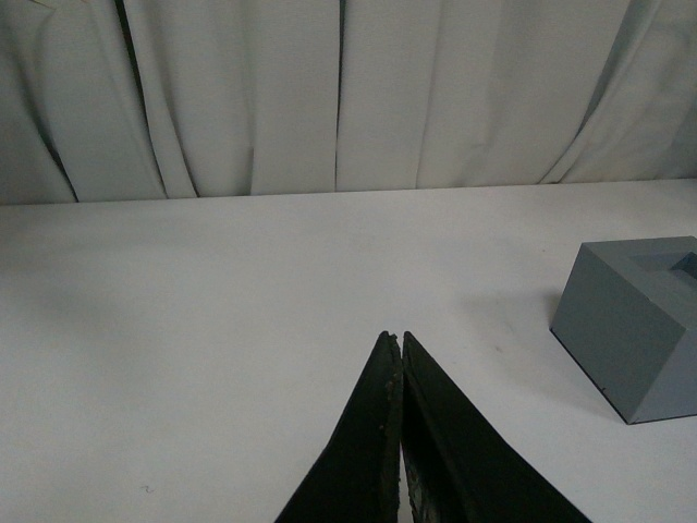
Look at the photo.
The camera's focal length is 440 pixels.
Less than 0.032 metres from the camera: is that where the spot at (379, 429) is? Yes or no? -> no
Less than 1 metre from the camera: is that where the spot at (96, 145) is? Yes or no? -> yes
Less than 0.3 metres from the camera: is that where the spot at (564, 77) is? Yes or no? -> no
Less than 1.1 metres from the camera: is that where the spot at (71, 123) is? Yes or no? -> yes
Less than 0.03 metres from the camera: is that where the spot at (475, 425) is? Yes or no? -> no
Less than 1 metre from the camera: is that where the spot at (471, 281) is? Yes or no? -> yes
